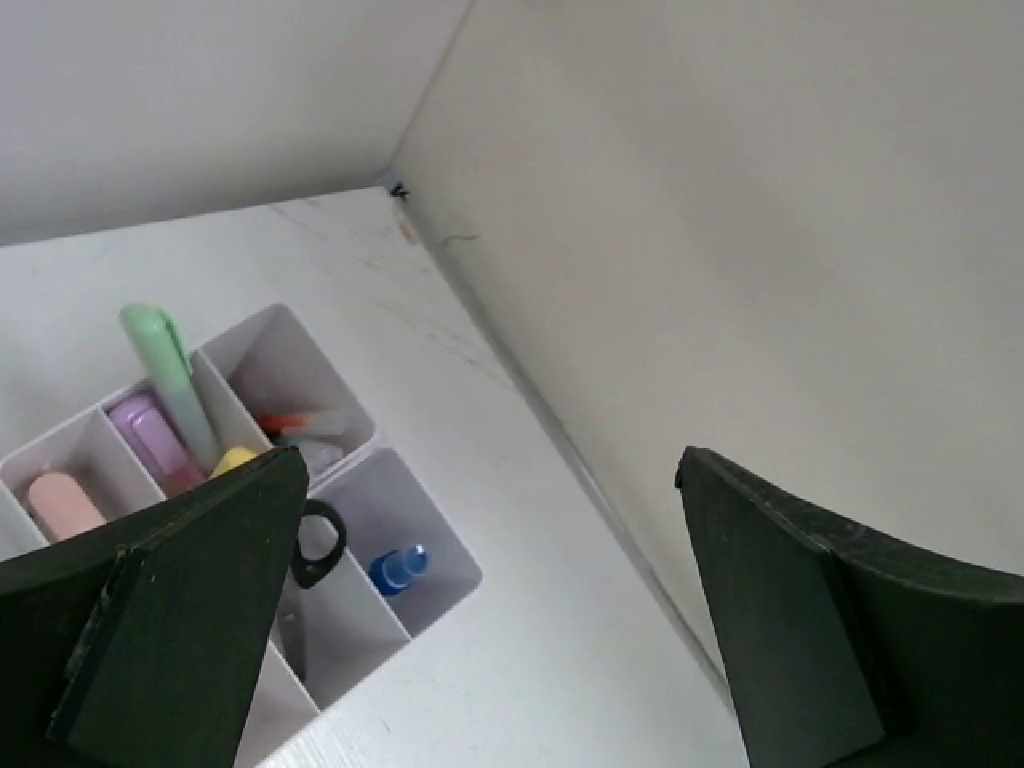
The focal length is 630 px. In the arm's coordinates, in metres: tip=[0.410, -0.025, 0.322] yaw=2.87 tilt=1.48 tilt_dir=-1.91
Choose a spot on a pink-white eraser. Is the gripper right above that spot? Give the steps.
Pink-white eraser: pixel (58, 500)
Spot straight below the gripper: (203, 658)
Error right in the image ~ -0.096 m
Error up in the image ~ 0.061 m
Image right, in the arm's axes = (cos(yaw), sin(yaw)) = (cos(2.87), sin(2.87)) = (-0.963, 0.268)
Image up, in the arm's axes = (-sin(yaw), cos(yaw)) = (-0.268, -0.963)
Move = error right * image right + error up * image up = -0.096 * (-0.963, 0.268) + 0.061 * (-0.268, -0.963) = (0.076, -0.084) m
Target = tip + move = (0.410, -0.025) + (0.076, -0.084) = (0.486, -0.109) m
Length of the move = sqrt(0.076**2 + (-0.084)**2) = 0.113 m
Lined up (within 0.02 m)? 0.113 >= 0.02, so no
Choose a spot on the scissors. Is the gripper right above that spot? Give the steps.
Scissors: pixel (308, 572)
Spot straight below the gripper: (203, 658)
Error right in the image ~ 0.023 m
Error up in the image ~ 0.030 m
Image right, in the arm's axes = (cos(yaw), sin(yaw)) = (cos(2.87), sin(2.87)) = (-0.963, 0.268)
Image up, in the arm's axes = (-sin(yaw), cos(yaw)) = (-0.268, -0.963)
Move = error right * image right + error up * image up = 0.023 * (-0.963, 0.268) + 0.030 * (-0.268, -0.963) = (-0.030, -0.023) m
Target = tip + move = (0.410, -0.025) + (-0.030, -0.023) = (0.380, -0.048) m
Length of the move = sqrt((-0.030)**2 + (-0.023)**2) = 0.038 m
Lined up (within 0.02 m)? 0.038 >= 0.02, so no
